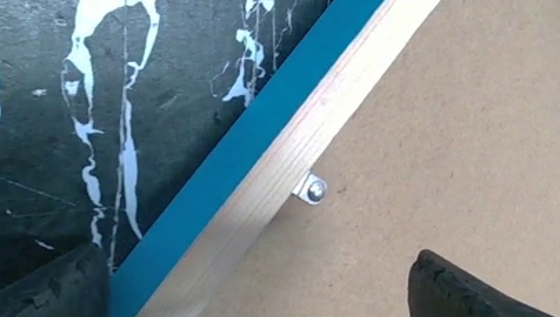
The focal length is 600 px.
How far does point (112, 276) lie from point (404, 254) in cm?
9.8

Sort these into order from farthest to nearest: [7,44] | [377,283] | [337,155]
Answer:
1. [377,283]
2. [337,155]
3. [7,44]

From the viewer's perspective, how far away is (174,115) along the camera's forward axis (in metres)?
0.15

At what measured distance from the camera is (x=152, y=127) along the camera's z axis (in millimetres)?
148

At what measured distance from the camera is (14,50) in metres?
0.13

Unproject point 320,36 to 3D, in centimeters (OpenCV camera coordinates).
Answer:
(1.1, -3.2, 16.0)

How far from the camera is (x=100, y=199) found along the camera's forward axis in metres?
0.14

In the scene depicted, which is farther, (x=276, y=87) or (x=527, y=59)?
(x=527, y=59)

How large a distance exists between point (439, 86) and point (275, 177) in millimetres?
70

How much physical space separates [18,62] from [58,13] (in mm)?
14

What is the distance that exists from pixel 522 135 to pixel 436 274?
11.2 cm

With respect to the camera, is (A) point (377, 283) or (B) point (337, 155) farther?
(A) point (377, 283)

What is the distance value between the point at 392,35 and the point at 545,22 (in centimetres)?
8.3

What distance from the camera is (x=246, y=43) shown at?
0.516ft

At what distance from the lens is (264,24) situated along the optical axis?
0.16 meters

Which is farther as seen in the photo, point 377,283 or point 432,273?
point 377,283

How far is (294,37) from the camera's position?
0.540ft

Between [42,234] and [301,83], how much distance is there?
2.90 inches

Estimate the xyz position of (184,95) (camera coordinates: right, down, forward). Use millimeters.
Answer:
(-24, -16, 151)

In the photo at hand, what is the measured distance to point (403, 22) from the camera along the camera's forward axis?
0.521ft

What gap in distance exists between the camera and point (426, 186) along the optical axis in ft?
0.65

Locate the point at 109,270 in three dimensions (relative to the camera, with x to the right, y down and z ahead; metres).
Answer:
(-0.044, 0.029, 0.151)

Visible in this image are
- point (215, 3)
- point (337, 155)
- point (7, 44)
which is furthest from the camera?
point (337, 155)
